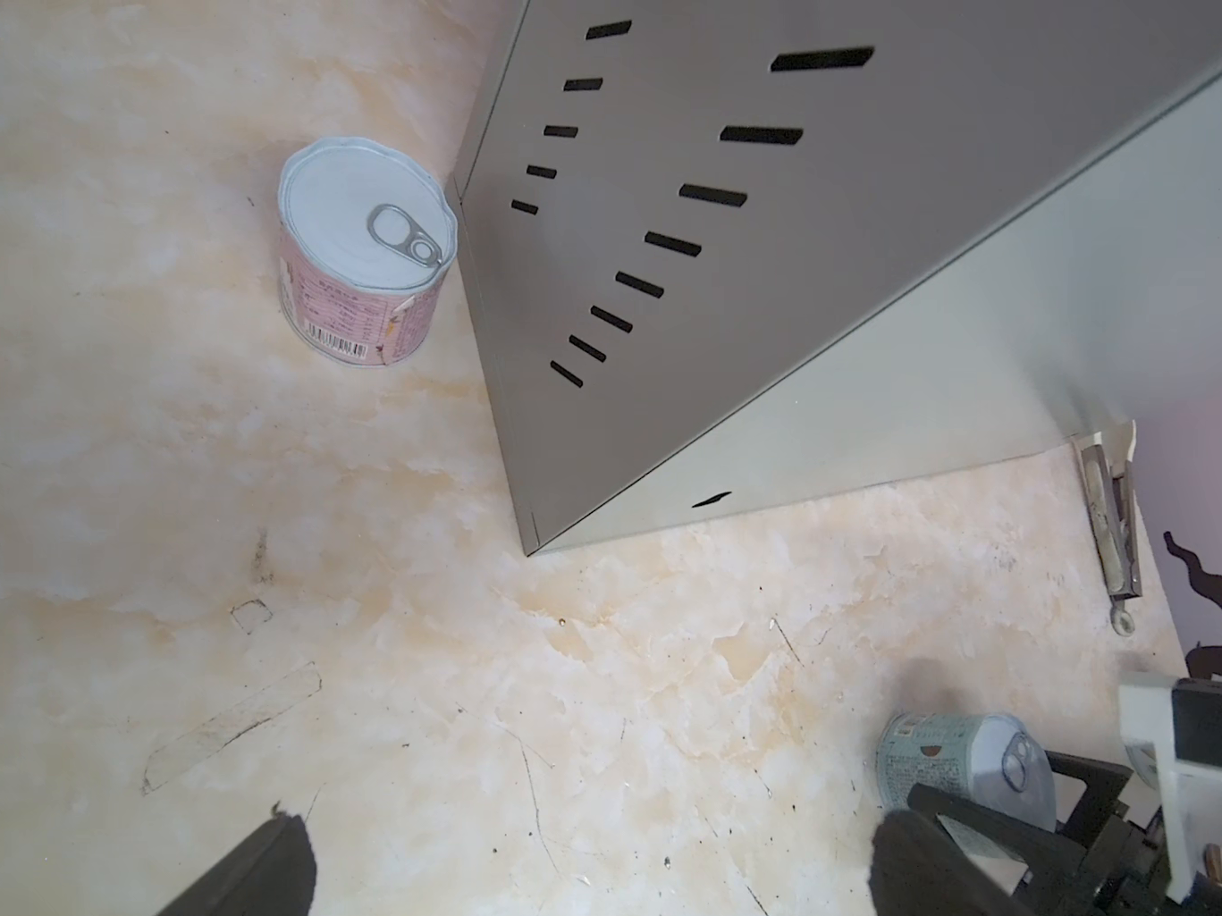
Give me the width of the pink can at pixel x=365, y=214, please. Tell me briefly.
About 73mm across.
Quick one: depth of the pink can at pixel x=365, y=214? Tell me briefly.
About 261mm from the camera.
